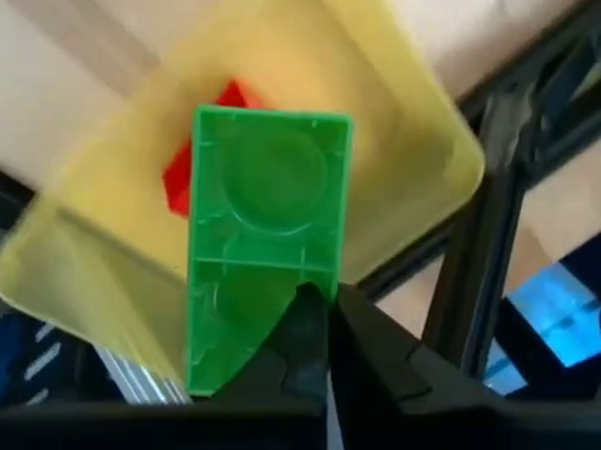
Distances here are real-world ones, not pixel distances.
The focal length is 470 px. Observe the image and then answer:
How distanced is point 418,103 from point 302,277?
0.145 meters

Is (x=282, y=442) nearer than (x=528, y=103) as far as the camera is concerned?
Yes

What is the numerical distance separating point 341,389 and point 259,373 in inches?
1.27

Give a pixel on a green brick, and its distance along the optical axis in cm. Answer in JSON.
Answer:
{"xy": [261, 186], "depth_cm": 10.0}

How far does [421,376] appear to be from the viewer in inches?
2.48

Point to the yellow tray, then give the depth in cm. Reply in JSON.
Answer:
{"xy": [404, 129], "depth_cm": 25.4}

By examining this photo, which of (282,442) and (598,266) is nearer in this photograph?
(282,442)

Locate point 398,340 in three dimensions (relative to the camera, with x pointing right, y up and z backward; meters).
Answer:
(0.015, -0.018, -0.074)

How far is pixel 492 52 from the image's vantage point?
249 millimetres

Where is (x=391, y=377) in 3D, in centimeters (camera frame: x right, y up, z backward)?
(1.3, -2.1, -6.5)

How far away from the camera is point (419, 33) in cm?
23.3

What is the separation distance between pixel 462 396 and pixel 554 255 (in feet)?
1.157

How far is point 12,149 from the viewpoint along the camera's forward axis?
0.216m

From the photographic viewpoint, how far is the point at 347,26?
21.9 centimetres

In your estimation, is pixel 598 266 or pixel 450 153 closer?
pixel 450 153

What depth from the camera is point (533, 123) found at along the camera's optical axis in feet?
0.718

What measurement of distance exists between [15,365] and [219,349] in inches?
15.39

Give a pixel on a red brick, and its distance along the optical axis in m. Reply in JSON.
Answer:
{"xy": [179, 183], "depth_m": 0.220}

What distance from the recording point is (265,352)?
0.230ft

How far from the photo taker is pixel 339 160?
0.097 m
